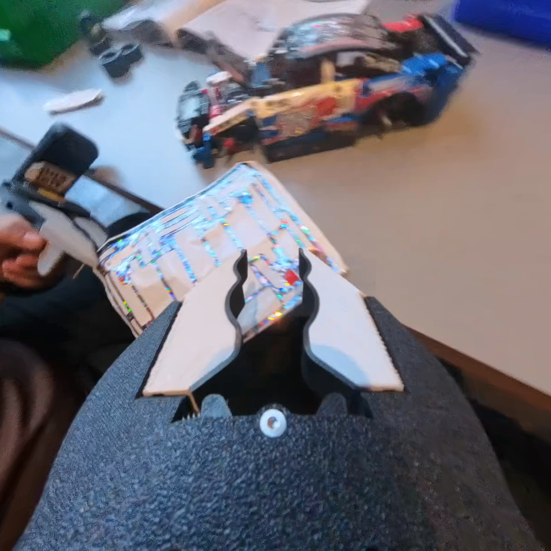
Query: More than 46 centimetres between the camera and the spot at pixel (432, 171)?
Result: no
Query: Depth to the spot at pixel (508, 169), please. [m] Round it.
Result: Approximately 0.20 metres.
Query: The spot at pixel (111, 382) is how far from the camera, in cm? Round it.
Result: Approximately 6 centimetres.
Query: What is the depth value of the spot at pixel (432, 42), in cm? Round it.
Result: That's 22 centimetres.
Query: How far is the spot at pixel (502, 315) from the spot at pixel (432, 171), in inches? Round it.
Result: Just about 5 inches.
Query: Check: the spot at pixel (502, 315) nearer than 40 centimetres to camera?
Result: yes
